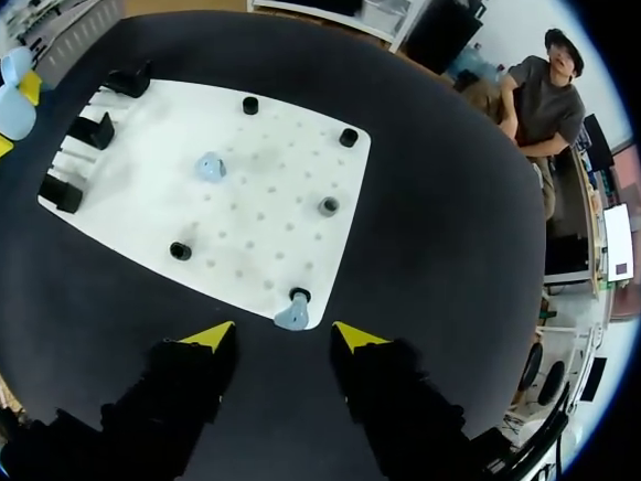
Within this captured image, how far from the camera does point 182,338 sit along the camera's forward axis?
129 mm

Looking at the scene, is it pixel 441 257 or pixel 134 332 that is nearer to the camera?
pixel 134 332

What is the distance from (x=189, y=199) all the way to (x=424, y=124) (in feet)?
0.763

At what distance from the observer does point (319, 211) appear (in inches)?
6.33

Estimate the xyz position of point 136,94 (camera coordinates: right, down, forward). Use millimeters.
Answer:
(-162, -137, 131)

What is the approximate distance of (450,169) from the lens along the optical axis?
206 millimetres

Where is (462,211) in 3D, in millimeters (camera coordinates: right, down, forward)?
(142, -29, 200)

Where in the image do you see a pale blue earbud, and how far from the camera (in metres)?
[294, 311], 0.115 metres

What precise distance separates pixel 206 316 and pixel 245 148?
122mm

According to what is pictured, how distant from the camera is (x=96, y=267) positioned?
11.8 cm

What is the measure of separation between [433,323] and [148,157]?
267mm

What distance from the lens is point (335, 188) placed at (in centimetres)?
16.7

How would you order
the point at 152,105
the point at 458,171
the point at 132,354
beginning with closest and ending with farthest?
1. the point at 132,354
2. the point at 152,105
3. the point at 458,171

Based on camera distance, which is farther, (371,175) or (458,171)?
(458,171)

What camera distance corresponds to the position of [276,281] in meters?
0.147

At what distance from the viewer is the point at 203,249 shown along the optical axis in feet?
0.455

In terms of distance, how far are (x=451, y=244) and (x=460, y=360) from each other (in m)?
0.113

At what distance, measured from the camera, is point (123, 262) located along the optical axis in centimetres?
12.5
